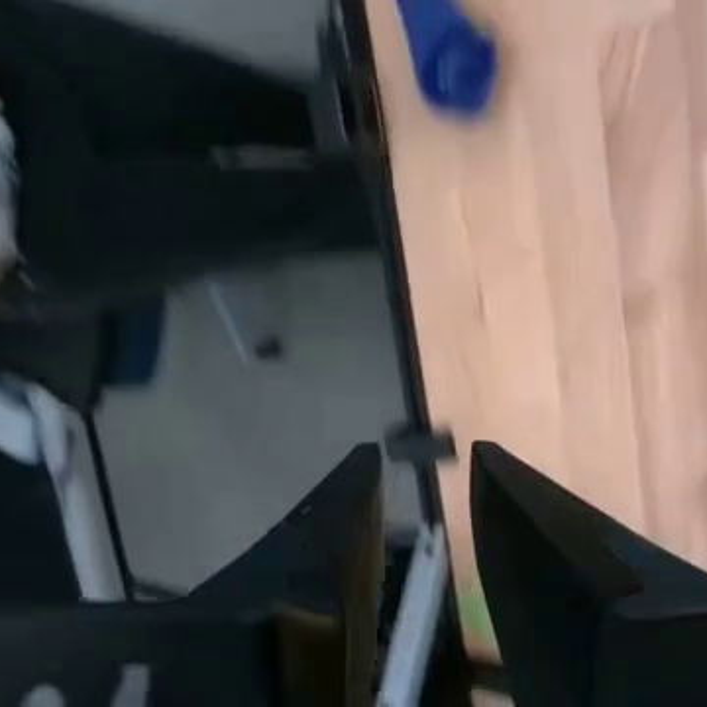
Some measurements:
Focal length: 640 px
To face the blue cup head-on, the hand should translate 2 inches to the right and 4 inches up.
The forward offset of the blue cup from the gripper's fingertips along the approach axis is 14 inches.
